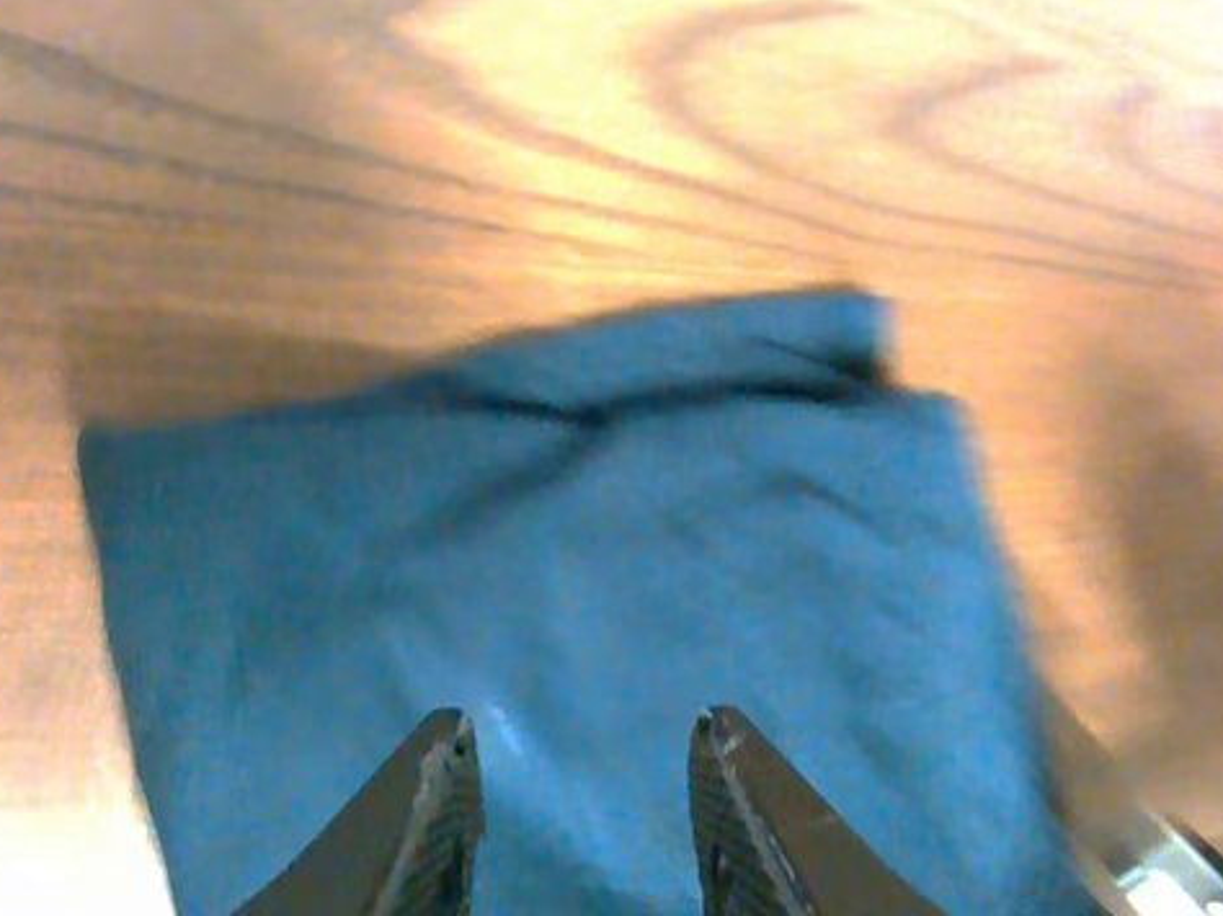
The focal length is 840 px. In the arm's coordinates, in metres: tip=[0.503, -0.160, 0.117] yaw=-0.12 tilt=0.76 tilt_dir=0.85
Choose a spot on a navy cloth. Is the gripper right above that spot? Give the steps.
Navy cloth: pixel (636, 525)
Where the gripper would land: (340, 654)
Error right in the image ≈ 0.083 m
Error up in the image ≈ 0.034 m
Image right, in the arm's axes = (cos(yaw), sin(yaw)) = (cos(-0.12), sin(-0.12)) = (0.993, -0.120)
Image up, in the arm's axes = (-sin(yaw), cos(yaw)) = (0.120, 0.993)
Move = error right * image right + error up * image up = 0.083 * (0.993, -0.120) + 0.034 * (0.120, 0.993) = (0.086, 0.024) m
Target = tip + move = (0.503, -0.160) + (0.086, 0.024) = (0.589, -0.136) m
Length of the move = sqrt(0.086^2 + 0.024^2) = 0.089 m
Lined up (within 0.02 m)? 0.089 >= 0.02, so no
